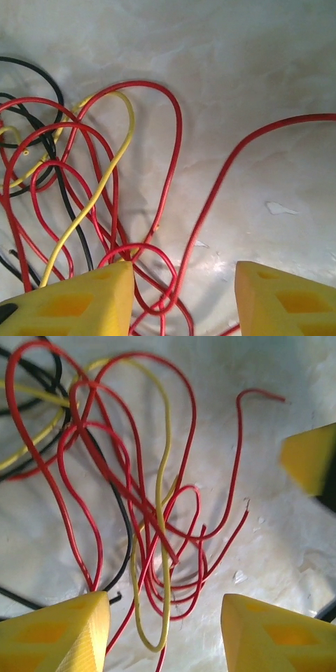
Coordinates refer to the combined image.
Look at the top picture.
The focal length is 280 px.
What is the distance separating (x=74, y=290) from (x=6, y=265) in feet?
0.681

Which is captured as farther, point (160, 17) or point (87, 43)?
point (87, 43)

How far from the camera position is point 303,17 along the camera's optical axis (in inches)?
4.98

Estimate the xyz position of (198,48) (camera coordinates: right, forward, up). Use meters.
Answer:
(0.017, 0.149, 0.065)

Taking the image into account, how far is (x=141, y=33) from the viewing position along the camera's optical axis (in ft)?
0.528

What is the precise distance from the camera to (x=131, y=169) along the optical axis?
17.7 centimetres

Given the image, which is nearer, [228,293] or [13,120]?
[228,293]

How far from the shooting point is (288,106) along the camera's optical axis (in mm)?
135

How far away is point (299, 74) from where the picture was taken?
13.1cm

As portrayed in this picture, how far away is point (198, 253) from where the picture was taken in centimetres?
16.6

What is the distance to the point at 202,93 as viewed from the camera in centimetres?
15.1

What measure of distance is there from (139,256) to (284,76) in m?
0.136

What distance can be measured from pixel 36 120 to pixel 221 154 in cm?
12.9

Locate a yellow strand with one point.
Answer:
[102, 182]

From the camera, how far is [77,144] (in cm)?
19.1

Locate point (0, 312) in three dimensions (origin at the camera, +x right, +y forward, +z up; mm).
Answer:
(-36, 61, -31)

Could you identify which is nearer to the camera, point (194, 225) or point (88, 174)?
point (194, 225)

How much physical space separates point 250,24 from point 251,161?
0.227 feet
